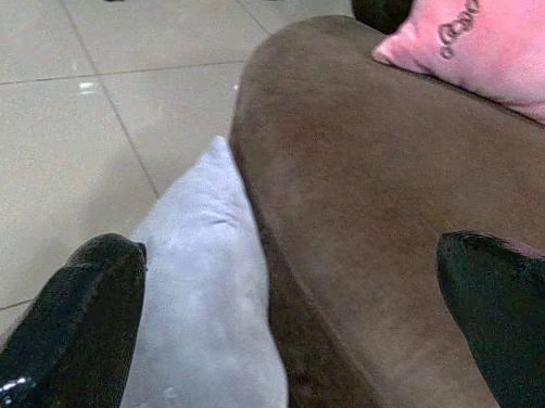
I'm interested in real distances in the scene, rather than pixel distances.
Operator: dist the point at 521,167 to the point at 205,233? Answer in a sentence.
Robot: The distance is about 317 mm.
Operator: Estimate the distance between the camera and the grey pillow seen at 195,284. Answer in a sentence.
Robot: Its depth is about 322 mm.
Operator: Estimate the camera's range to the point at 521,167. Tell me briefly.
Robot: 438 mm, roughly.
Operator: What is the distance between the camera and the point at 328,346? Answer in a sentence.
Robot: The depth is 345 mm.
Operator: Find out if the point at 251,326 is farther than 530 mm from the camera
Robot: Nope.
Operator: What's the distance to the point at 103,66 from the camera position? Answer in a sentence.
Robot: I'd estimate 1056 mm.
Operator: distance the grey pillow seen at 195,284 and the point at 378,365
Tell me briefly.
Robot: Approximately 144 mm.
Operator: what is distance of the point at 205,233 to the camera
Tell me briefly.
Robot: Around 352 mm.
